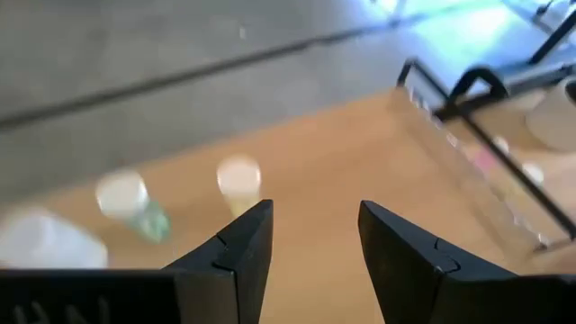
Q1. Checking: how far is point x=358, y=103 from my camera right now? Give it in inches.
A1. About 12.1 inches from the camera.

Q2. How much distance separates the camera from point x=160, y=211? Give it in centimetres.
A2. 22.5 centimetres.

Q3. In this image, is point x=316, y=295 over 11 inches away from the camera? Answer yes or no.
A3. No

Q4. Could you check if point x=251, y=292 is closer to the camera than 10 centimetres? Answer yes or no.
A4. Yes

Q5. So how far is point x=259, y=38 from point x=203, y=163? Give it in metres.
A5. Roughly 1.915 metres in a straight line.

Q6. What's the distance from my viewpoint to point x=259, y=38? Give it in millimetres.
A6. Estimated at 1967 millimetres.

